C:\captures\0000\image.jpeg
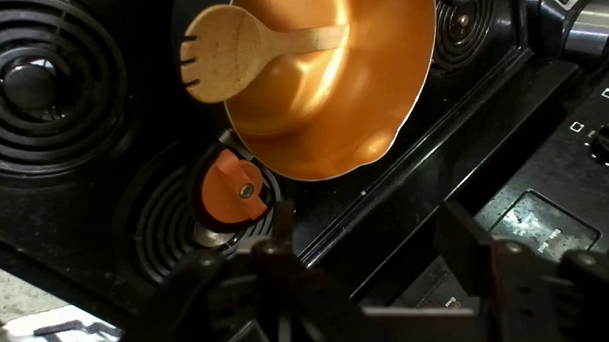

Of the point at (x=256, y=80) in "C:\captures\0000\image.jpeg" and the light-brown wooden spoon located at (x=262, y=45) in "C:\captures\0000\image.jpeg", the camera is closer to the light-brown wooden spoon located at (x=262, y=45) in "C:\captures\0000\image.jpeg".
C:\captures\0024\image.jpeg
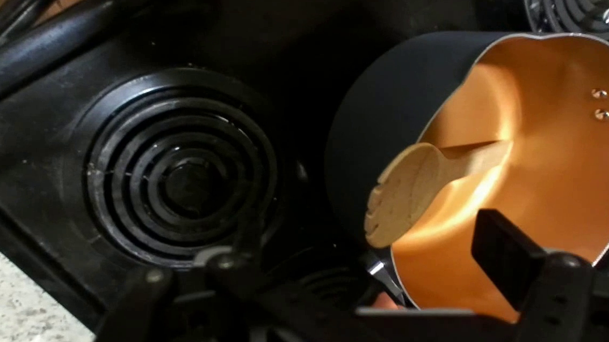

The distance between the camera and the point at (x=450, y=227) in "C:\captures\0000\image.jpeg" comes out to 15.2 centimetres.
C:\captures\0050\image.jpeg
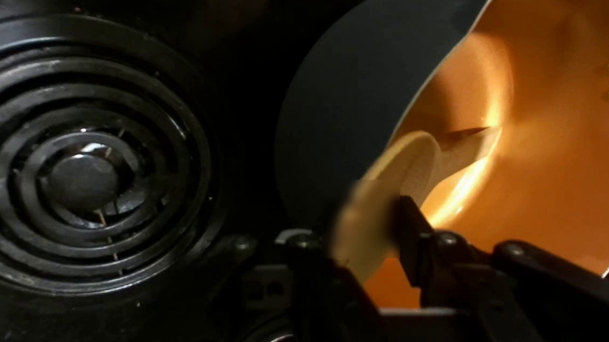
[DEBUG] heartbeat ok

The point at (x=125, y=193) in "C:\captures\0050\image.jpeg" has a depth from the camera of 23.9 centimetres.
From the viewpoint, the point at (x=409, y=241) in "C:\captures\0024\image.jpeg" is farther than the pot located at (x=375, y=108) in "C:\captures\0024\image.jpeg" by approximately 14.7 centimetres.
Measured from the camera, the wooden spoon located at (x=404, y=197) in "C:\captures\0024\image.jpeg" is 24.1 centimetres away.
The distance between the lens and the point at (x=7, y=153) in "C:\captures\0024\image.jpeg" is 26.8 centimetres.
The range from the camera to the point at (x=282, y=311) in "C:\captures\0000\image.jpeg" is 10.1 centimetres.
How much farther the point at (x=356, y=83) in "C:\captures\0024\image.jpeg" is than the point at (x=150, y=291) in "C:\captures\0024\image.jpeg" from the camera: 22.4 centimetres.
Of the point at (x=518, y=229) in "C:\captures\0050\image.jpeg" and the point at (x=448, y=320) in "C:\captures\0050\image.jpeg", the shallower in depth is the point at (x=448, y=320) in "C:\captures\0050\image.jpeg".
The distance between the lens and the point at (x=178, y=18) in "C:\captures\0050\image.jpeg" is 22.3 centimetres.
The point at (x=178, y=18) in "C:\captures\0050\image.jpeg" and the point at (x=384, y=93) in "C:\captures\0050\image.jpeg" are 13.0 centimetres apart.
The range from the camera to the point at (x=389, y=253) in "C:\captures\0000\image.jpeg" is 58.5 centimetres.
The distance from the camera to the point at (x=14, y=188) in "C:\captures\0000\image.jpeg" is 33.9 centimetres.
